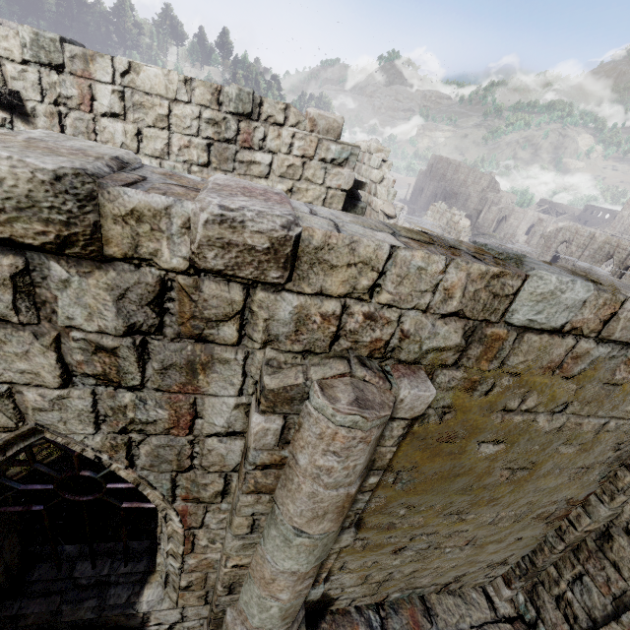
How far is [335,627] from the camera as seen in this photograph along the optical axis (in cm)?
498

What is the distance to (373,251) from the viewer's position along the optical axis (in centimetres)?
200

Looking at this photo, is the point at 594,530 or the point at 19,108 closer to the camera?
the point at 19,108

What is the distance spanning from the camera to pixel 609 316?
2.73 meters

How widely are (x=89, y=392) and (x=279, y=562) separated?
223cm

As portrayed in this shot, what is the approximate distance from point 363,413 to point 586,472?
434 cm

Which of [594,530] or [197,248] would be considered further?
[594,530]

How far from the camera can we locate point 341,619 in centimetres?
509

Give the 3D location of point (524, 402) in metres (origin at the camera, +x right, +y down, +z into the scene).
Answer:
(2.09, 0.87, 3.15)

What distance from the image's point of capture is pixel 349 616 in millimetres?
5152

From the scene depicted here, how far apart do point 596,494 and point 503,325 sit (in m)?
4.29

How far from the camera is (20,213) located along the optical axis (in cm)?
150

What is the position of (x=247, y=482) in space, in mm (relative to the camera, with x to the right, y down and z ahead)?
(-562, 1399, 2625)

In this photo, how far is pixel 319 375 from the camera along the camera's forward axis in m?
2.16

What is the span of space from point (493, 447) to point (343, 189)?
4.48 m

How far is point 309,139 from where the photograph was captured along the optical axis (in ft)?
16.6

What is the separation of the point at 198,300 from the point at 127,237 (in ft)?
1.66

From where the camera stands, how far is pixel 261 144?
204 inches

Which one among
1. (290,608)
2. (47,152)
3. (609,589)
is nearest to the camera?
(47,152)

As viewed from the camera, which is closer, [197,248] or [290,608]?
[197,248]

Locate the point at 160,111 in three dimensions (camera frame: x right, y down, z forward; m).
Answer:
(-2.28, -3.01, 4.67)

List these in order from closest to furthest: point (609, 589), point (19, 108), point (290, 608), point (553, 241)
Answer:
point (290, 608), point (19, 108), point (609, 589), point (553, 241)

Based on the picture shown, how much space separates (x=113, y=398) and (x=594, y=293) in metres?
3.75
